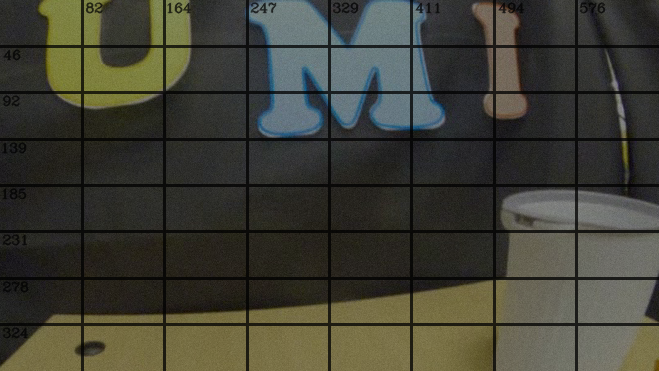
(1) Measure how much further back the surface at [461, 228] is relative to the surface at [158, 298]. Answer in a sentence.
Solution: Measured from the camera, the surface at [461, 228] sits behind the surface at [158, 298] by 158mm.
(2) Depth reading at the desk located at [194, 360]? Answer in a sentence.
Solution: In this image, the depth of the desk located at [194, 360] is roughly 518mm.
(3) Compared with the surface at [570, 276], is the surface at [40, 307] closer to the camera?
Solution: No
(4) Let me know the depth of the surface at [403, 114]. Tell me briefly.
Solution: Measured from the camera, the surface at [403, 114] is 765mm away.
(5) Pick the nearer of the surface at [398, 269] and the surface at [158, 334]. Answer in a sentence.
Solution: From the camera's viewpoint, the closer of the surface at [398, 269] and the surface at [158, 334] is the surface at [158, 334].
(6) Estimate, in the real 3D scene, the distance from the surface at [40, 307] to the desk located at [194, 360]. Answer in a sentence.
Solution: As the crow flies, the surface at [40, 307] to the desk located at [194, 360] is 380mm.
